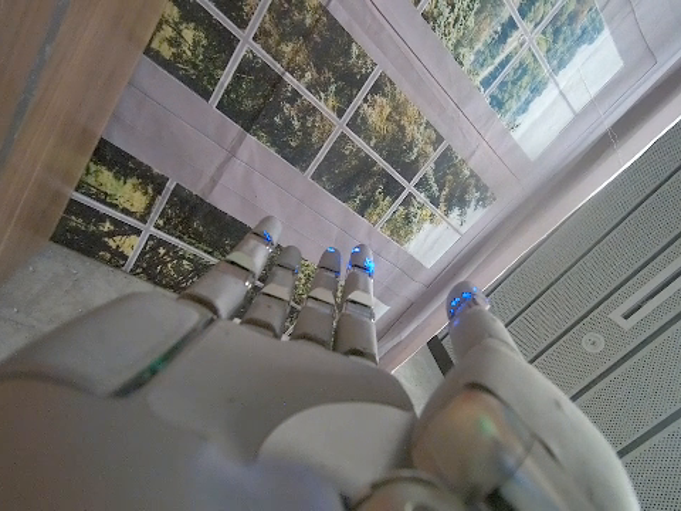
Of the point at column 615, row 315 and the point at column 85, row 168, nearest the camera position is the point at column 85, row 168.
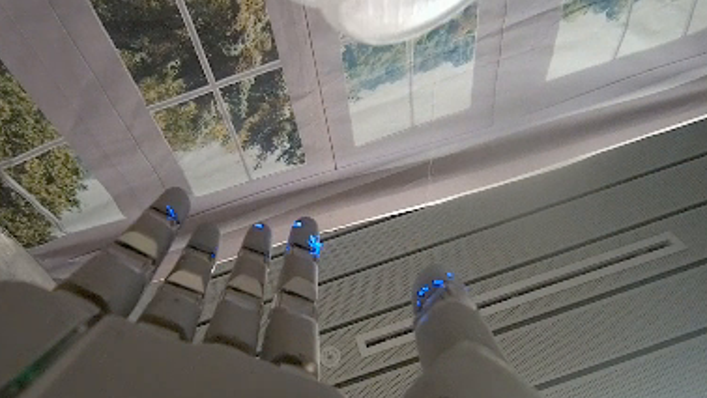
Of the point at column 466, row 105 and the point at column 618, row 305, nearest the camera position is the point at column 466, row 105.
